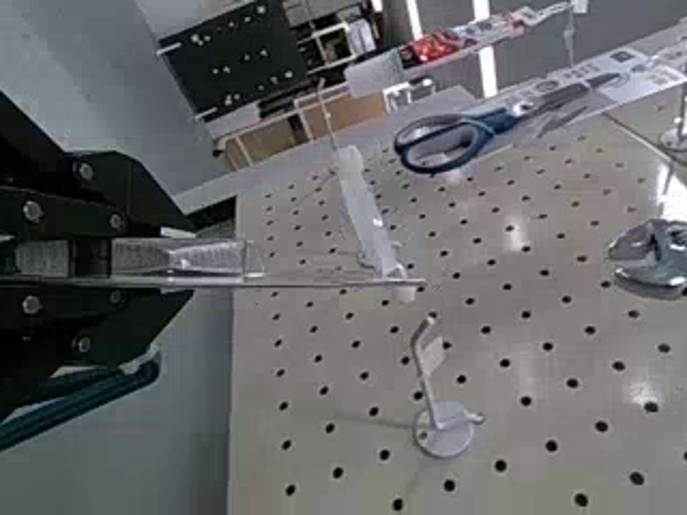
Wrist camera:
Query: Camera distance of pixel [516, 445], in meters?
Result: 0.243 meters
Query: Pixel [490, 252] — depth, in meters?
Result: 0.358 meters
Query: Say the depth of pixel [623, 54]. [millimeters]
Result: 343 millimeters
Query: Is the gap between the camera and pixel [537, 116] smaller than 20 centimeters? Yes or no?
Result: No
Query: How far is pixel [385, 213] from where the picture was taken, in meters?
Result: 0.442 meters
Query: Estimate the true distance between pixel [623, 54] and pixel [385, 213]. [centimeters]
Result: 23.5 centimeters
